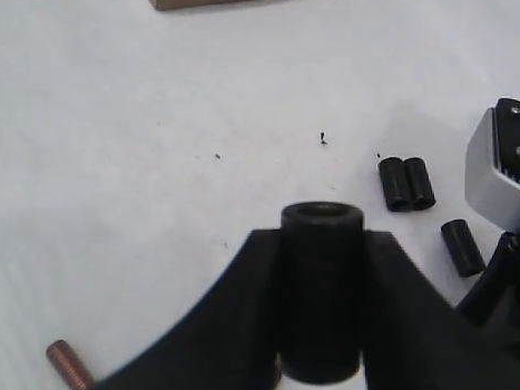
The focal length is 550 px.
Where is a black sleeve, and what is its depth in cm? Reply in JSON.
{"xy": [322, 298], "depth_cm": 10.6}
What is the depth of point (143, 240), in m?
0.286
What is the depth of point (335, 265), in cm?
10.6
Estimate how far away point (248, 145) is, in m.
0.352
